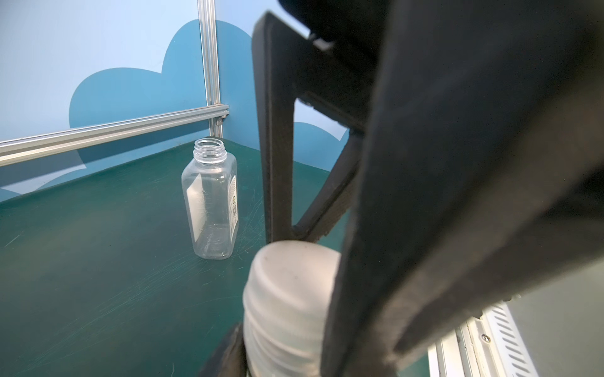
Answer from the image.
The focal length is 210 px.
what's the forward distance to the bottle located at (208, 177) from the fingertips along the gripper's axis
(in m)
0.176
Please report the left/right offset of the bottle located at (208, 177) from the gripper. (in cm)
left 10.6
